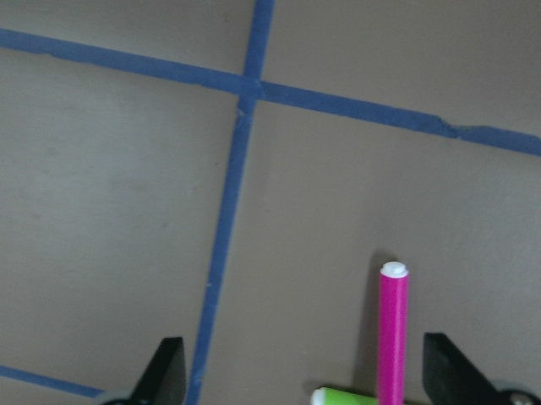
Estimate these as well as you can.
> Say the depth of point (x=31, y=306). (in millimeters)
around 274 mm
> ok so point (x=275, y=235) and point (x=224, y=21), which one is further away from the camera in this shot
point (x=275, y=235)
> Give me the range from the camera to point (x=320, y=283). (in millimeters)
around 247 mm
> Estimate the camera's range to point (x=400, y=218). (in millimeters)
around 230 mm
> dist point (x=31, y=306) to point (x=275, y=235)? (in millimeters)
around 181 mm
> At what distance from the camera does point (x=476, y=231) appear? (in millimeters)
around 228 mm
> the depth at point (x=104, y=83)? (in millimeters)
around 220 mm
